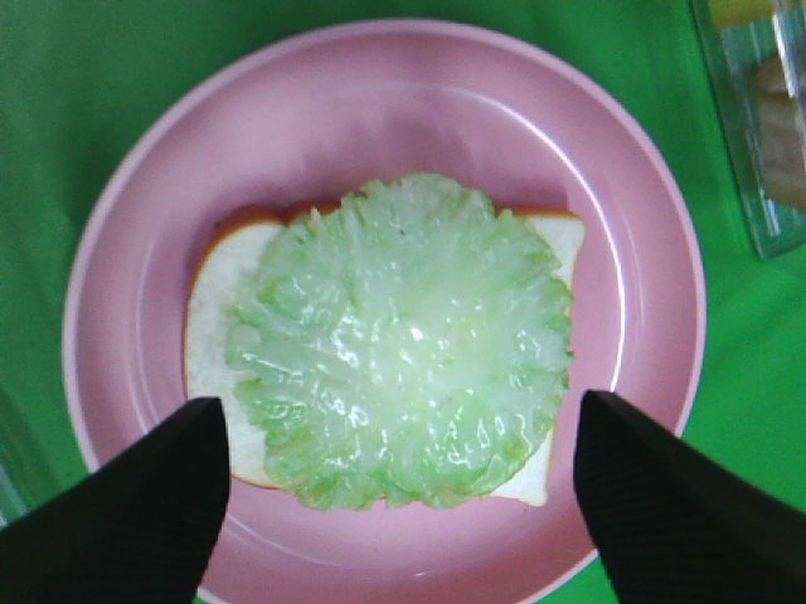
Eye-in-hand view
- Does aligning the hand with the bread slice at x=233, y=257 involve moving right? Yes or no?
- no
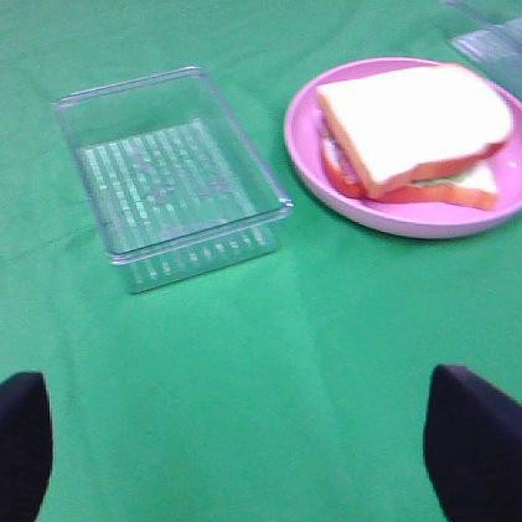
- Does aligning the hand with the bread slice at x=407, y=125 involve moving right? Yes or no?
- yes
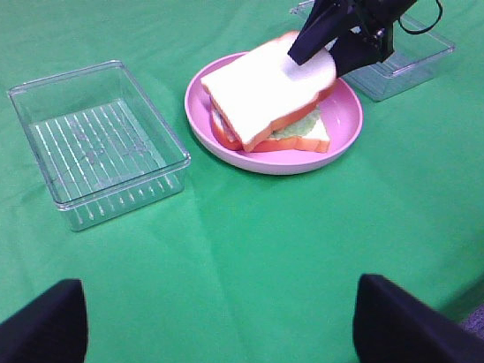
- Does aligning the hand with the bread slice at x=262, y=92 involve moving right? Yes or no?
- yes
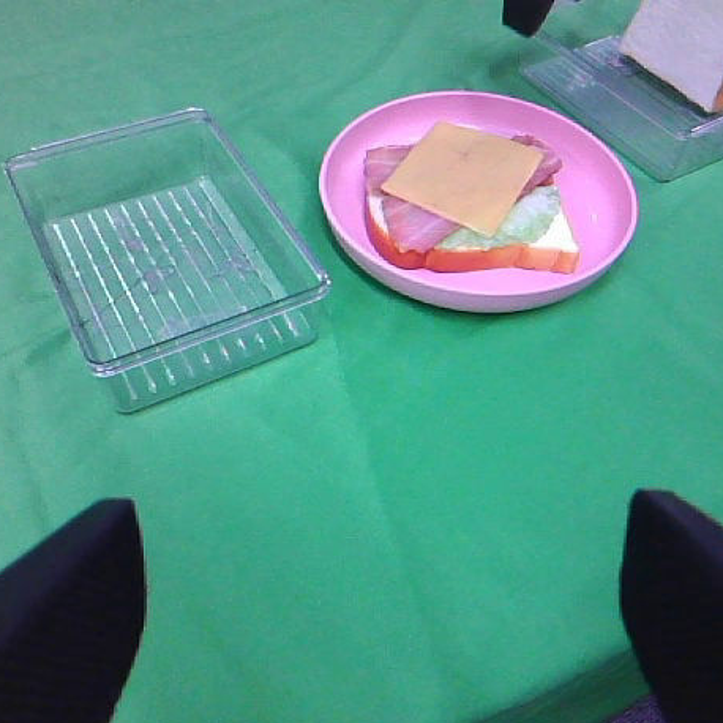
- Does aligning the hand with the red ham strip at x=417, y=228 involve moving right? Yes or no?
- yes
